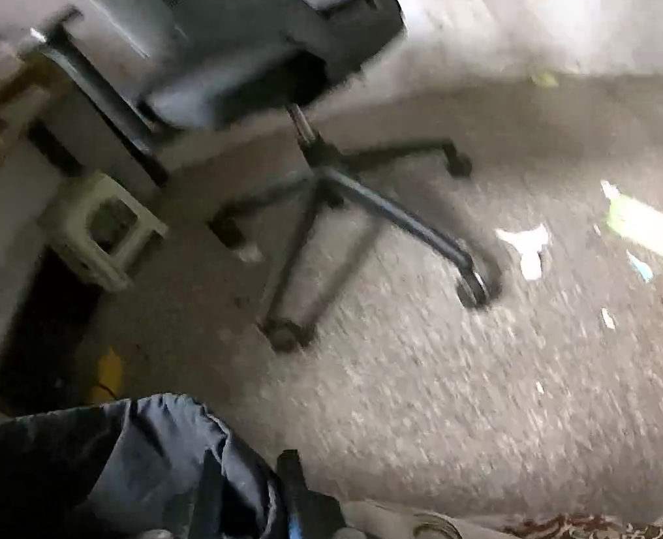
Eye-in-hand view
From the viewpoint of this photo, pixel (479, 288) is 734 millimetres away.
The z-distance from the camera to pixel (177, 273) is 1034 millimetres.
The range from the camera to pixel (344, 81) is 523 millimetres.
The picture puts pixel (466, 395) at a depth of 642 millimetres.
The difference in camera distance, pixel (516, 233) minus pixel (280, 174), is -346 millimetres.
